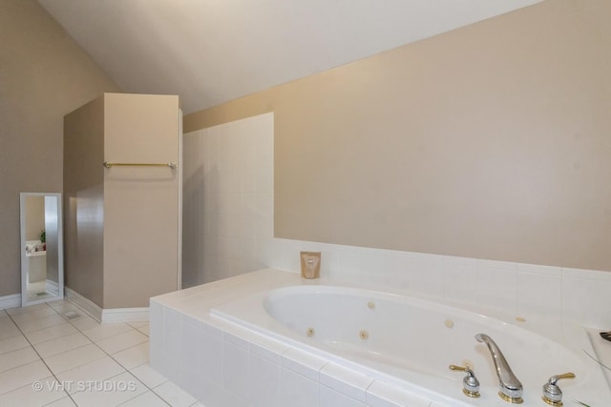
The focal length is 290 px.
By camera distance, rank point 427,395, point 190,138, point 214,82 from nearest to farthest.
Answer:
point 427,395 < point 214,82 < point 190,138

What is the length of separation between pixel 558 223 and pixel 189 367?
1.97m

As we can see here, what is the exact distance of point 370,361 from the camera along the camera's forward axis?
1021mm

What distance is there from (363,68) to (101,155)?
7.15 feet

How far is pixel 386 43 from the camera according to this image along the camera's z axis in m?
1.88

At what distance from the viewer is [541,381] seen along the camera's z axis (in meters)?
1.14

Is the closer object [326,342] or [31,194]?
[326,342]

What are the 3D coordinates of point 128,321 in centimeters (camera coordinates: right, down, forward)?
(-146, 98, 239)

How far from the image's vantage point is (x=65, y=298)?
297 cm

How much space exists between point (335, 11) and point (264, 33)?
58 cm

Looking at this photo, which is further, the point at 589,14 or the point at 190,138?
the point at 190,138

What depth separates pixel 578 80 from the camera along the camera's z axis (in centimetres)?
135

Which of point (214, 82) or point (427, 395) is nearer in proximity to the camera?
point (427, 395)

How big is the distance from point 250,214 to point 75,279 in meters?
1.85

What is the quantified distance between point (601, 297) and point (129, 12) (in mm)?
3746

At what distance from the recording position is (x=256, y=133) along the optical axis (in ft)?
8.58

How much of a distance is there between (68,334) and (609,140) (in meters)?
3.50

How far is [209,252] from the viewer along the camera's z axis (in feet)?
9.87

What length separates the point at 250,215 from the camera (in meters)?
2.66

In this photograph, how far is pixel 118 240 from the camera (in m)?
2.37

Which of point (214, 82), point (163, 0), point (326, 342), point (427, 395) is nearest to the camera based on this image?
point (427, 395)

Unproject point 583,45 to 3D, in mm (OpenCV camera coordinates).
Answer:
(1286, -732, 1340)

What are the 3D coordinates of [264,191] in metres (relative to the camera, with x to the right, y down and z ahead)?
(-0.36, -0.11, 2.56)
